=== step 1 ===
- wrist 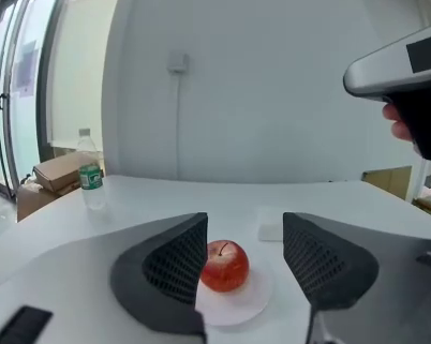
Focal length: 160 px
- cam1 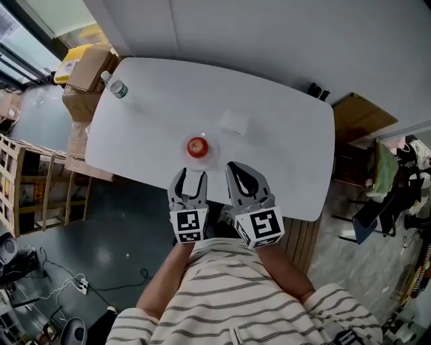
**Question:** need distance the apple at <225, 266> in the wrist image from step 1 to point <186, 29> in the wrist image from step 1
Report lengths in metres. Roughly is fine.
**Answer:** 0.83 m.

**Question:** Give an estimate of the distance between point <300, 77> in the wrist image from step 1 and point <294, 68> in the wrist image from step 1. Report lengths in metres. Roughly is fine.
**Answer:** 0.06 m.

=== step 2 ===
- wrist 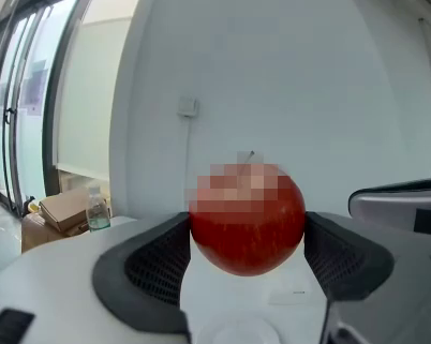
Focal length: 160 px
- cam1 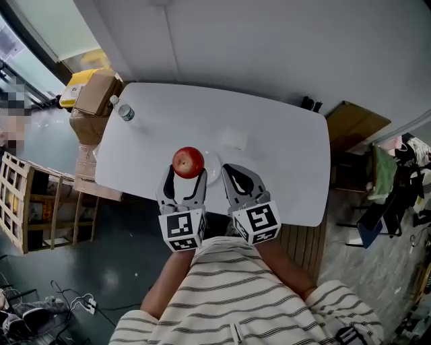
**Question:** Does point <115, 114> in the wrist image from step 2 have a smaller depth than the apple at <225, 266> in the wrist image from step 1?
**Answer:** No.

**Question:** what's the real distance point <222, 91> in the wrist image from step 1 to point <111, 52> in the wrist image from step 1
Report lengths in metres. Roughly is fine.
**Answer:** 0.57 m.

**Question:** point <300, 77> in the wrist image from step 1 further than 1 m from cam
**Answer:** No.

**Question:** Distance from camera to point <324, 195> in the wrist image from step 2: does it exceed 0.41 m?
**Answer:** Yes.

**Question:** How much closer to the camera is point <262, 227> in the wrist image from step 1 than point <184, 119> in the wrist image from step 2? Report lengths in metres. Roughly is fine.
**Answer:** 0.34 m.

